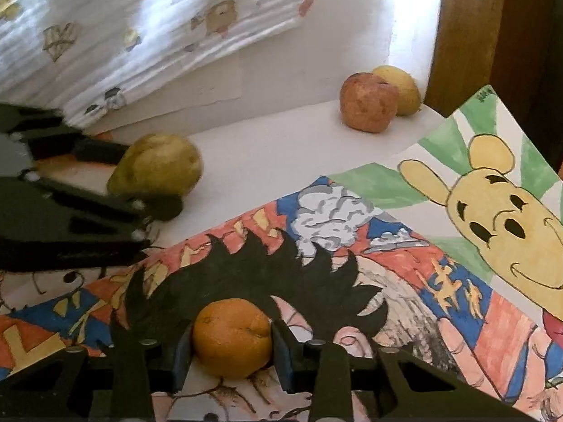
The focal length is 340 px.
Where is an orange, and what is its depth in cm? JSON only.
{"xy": [232, 338], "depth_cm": 13.1}
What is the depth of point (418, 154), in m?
0.282
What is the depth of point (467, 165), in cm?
26.5
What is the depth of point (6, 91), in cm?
18.2
